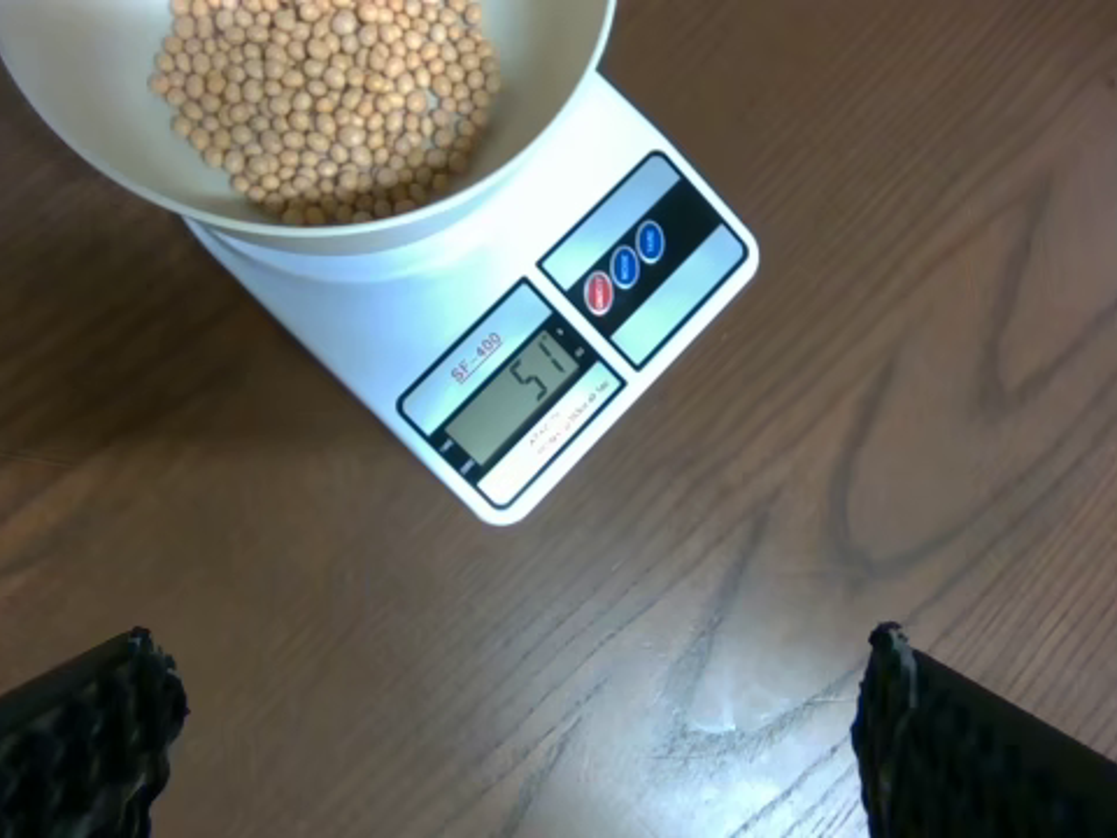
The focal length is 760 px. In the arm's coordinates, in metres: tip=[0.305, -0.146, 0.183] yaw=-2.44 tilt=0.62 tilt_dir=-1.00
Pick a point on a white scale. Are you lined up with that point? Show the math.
White scale: pixel (501, 329)
Going straight down, the gripper lands at: (472, 590)
Gap right in the image ≈ 0.008 m
Gap up in the image ≈ 0.094 m
Image right, in the arm's axes = (cos(yaw), sin(yaw)) = (cos(-2.44), sin(-2.44)) = (-0.764, -0.645)
Image up, in the arm's axes = (-sin(yaw), cos(yaw)) = (0.645, -0.764)
Move = gap right × image right + gap up × image up = 0.008 × (-0.764, -0.645) + 0.094 × (0.645, -0.764) = (0.055, -0.077) m
Target = tip + move = (0.305, -0.146) + (0.055, -0.077) = (0.360, -0.223) m
Distance to move = √(0.055² + (-0.077)²) = 0.095 m
Lined up (within 0.02 m)? 0.095 ≥ 0.02, so no
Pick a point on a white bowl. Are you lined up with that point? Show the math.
White bowl: pixel (77, 45)
Going straight down, the gripper lands at: (472, 590)
Gap right in the image ≈ -0.121 m
Gap up in the image ≈ 0.159 m
Image right, in the arm's axes = (cos(yaw), sin(yaw)) = (cos(-2.44), sin(-2.44)) = (-0.764, -0.645)
Image up, in the arm's axes = (-sin(yaw), cos(yaw)) = (0.645, -0.764)
Move = gap right × image right + gap up × image up = -0.121 × (-0.764, -0.645) + 0.159 × (0.645, -0.764) = (0.195, -0.043) m
Target = tip + move = (0.305, -0.146) + (0.195, -0.043) = (0.500, -0.189) m
Distance to move = √(0.195² + (-0.043)²) = 0.200 m
Lined up (within 0.02 m)? 0.200 ≥ 0.02, so no
